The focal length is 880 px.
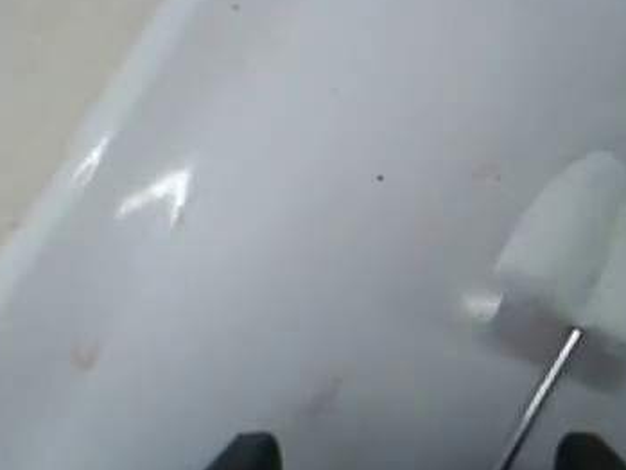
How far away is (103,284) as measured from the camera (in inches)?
5.79

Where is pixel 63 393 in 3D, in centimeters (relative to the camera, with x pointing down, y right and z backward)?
(2.4, -3.8, -14.0)

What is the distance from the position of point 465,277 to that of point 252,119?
4.7 cm

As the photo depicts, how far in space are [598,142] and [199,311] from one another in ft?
0.23

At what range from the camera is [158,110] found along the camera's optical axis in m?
0.16

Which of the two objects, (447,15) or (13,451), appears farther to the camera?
(447,15)

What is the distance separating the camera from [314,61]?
16.0cm

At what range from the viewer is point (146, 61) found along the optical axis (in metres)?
0.16

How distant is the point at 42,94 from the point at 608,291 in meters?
0.10

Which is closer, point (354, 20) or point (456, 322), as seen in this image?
point (456, 322)

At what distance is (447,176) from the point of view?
14.6 centimetres

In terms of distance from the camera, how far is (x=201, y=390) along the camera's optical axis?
0.447 ft

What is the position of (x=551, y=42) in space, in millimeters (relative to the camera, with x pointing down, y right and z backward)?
(-34, 42, -155)

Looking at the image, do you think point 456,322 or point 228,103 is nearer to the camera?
point 456,322

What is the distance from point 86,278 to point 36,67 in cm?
4.4

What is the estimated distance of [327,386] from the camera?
13.3cm

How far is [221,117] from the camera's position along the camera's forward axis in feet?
0.52

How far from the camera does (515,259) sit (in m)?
0.14

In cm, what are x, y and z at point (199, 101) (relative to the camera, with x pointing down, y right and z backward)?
(-2.3, -1.9, -15.8)

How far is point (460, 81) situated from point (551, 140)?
0.02 m
